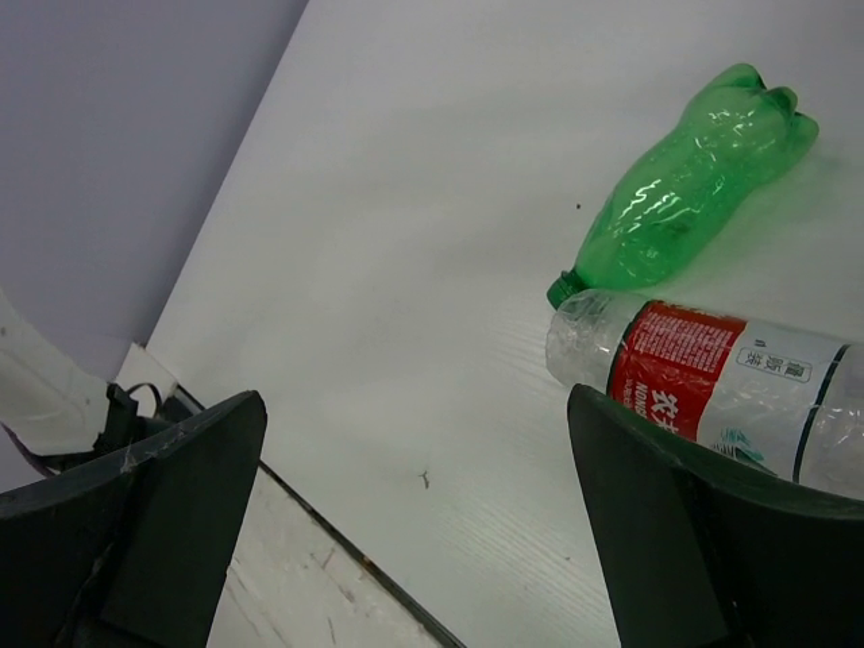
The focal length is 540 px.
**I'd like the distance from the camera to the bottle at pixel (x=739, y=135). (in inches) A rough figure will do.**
10

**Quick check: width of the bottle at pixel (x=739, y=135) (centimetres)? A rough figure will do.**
6

